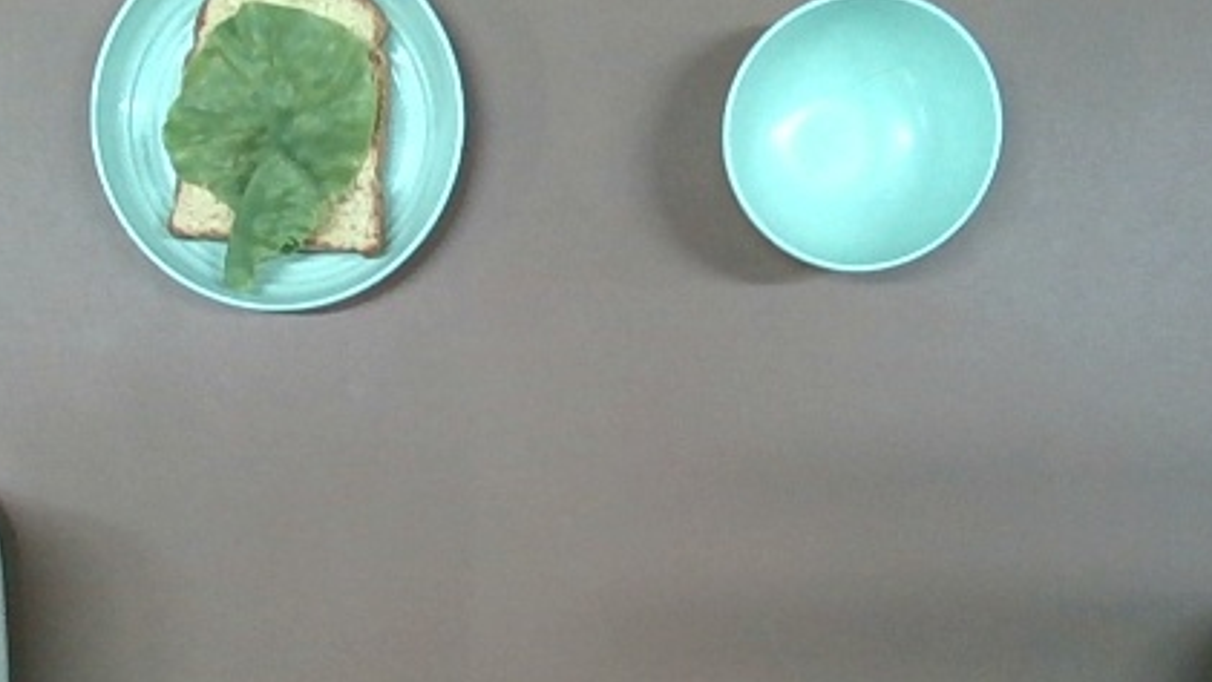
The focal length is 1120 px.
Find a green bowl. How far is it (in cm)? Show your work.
Pixel: (859, 113)
Endpoints: (724, 129), (1000, 129)
Apparent size = 1000 - 724 = 276 px
True size ~ 13.4 cm
Depth = focal length * true size / apparent size = 1120 * 13.4 / 276 = 54.4 cm
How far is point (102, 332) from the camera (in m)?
0.630
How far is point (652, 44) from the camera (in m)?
0.595
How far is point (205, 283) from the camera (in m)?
0.602
